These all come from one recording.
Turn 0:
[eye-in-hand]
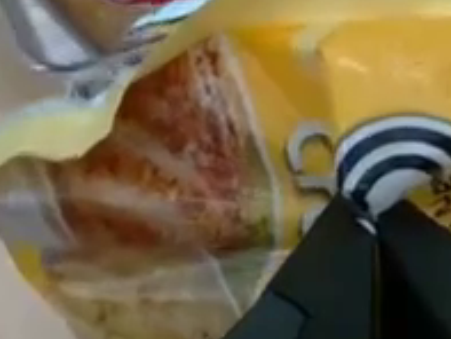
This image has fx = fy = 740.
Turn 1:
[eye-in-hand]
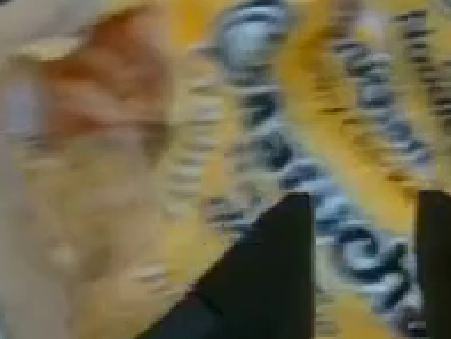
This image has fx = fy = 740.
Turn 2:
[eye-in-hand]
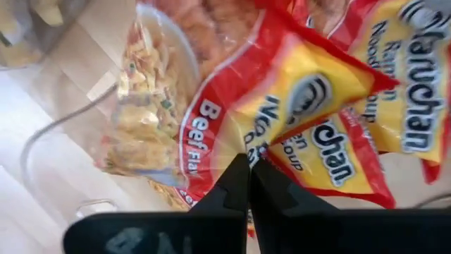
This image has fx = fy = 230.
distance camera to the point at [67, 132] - 9.5 inches
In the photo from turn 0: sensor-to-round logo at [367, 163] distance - 4.0 inches
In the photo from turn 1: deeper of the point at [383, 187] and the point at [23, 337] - The point at [23, 337]
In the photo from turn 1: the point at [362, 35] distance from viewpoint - 7.6 inches
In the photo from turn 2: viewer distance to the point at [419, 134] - 5.3 inches
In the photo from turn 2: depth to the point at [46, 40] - 8.2 inches
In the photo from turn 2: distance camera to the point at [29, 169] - 10.1 inches
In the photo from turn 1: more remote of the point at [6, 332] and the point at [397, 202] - The point at [6, 332]
